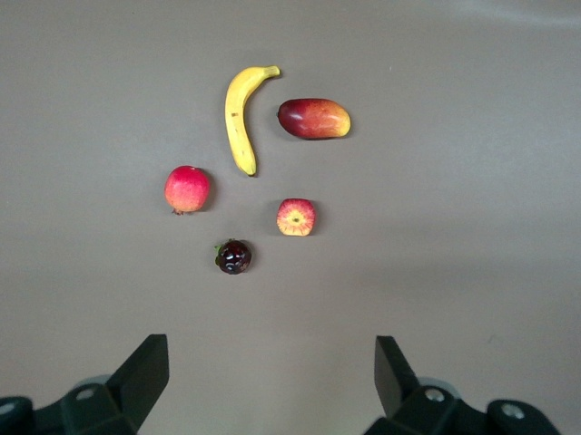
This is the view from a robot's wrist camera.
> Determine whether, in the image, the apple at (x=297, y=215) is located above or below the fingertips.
Above
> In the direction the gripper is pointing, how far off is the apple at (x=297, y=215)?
0.42 metres
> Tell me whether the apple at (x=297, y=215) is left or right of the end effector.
Right
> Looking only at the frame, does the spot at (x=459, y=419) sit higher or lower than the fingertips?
Lower
